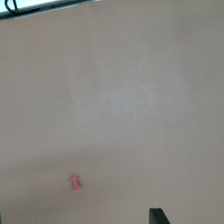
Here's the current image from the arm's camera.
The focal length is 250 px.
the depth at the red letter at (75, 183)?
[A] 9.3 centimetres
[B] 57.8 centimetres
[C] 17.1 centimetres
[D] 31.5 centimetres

B

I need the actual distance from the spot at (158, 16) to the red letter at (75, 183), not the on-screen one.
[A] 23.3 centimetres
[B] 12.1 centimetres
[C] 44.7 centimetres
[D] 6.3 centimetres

C

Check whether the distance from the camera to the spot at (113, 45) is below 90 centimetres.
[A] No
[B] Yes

B

